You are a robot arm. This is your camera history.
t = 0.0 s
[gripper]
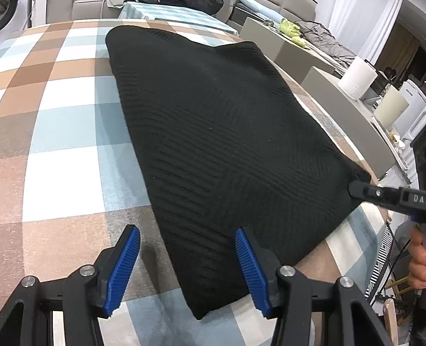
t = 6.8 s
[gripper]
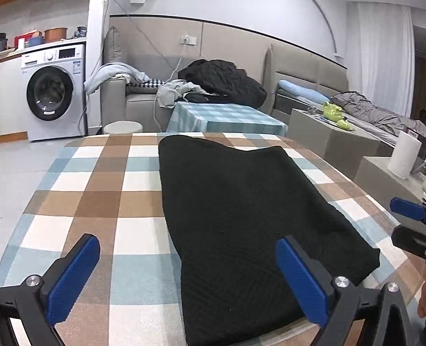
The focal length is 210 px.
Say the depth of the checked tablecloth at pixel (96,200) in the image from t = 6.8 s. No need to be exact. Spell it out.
Thirty centimetres
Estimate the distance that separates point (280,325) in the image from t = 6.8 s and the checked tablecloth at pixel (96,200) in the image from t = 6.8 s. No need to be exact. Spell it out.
Thirty-one centimetres
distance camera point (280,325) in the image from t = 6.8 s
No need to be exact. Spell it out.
Sixteen centimetres
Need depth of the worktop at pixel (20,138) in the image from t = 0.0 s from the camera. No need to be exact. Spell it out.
Fourteen centimetres
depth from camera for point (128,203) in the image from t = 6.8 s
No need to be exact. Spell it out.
Thirty-one centimetres
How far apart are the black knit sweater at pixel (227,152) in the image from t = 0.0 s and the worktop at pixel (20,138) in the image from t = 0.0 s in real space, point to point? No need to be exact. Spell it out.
Twenty-one centimetres
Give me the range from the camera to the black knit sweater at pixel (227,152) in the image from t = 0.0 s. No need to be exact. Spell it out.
Nineteen centimetres
